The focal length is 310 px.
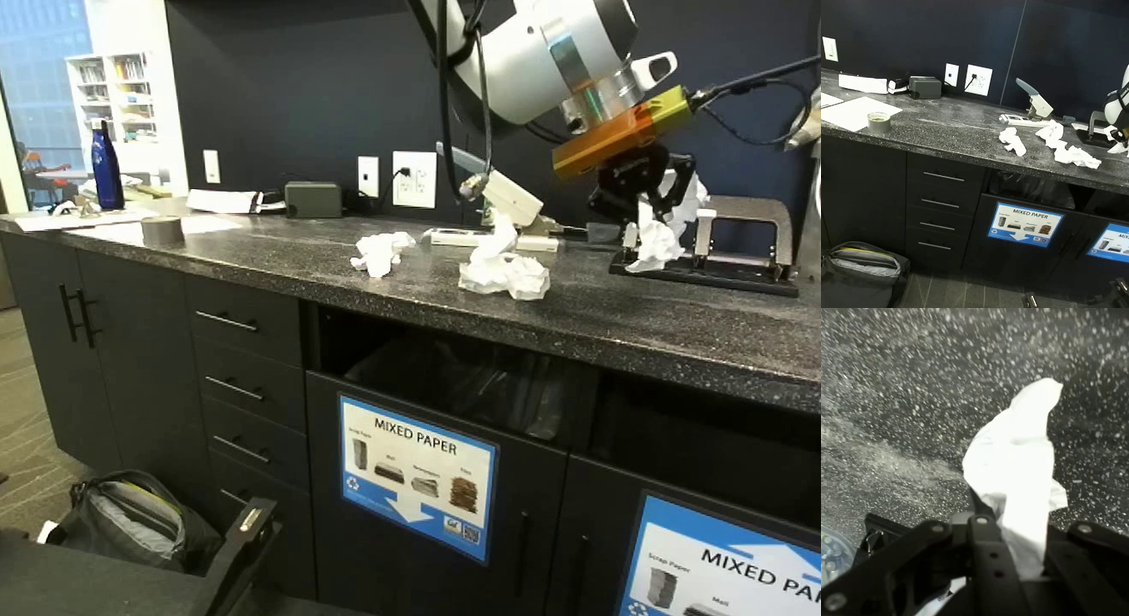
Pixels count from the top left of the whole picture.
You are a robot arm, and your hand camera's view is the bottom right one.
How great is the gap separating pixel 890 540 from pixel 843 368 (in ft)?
0.719

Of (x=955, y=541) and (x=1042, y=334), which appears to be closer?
(x=955, y=541)

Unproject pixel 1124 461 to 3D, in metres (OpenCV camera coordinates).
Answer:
(0.105, 0.000, 0.240)

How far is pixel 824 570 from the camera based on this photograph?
43.5 centimetres

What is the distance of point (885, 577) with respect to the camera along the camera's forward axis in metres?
0.090

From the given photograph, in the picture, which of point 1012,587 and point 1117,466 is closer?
point 1012,587

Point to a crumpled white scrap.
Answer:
[1021, 467]

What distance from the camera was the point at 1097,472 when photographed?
9.94 inches

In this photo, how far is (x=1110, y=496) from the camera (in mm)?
259

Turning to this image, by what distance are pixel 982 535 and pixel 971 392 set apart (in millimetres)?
163

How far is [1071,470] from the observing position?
0.260m

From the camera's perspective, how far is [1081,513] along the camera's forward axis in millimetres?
278

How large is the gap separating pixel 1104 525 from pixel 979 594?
0.728 ft

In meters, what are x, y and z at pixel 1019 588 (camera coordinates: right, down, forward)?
(0.011, 0.034, 0.085)

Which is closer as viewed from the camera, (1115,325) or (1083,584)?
(1083,584)

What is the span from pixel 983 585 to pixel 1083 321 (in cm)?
17.8

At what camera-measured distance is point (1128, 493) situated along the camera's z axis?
253 millimetres

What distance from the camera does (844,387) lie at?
305mm
